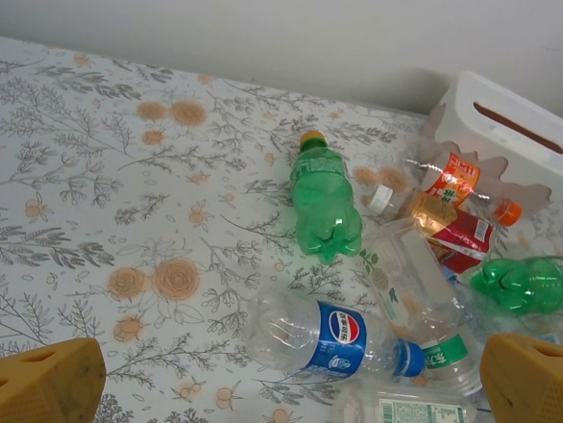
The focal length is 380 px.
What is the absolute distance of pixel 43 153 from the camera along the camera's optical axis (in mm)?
360

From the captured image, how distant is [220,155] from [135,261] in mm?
150

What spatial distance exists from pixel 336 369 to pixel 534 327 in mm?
238

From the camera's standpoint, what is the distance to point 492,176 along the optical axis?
46.6cm

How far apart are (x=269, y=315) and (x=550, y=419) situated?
22.0cm

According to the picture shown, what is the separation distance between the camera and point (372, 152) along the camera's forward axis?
49.5cm

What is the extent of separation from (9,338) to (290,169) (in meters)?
0.30

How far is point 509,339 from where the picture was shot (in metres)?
0.08

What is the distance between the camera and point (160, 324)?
1.018 feet

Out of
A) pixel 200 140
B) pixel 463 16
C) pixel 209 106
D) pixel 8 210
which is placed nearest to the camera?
pixel 8 210

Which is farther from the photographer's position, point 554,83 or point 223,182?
point 554,83

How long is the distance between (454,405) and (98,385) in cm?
28.1

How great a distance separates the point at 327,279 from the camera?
0.38m

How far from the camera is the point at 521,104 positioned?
0.50 m

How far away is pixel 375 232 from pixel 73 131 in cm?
31.8

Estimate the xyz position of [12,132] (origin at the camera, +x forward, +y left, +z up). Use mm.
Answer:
(362, 259, 76)

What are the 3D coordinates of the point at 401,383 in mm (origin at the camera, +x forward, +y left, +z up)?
(334, -107, -153)

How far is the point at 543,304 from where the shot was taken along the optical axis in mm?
382

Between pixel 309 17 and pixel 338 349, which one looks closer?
pixel 338 349

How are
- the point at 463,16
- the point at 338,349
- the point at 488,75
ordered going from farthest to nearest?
the point at 488,75, the point at 463,16, the point at 338,349

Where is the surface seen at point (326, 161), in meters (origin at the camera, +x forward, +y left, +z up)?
(0.382, -0.045, 0.051)

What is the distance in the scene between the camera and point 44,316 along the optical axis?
0.947 ft

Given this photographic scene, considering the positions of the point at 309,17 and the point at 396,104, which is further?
the point at 396,104
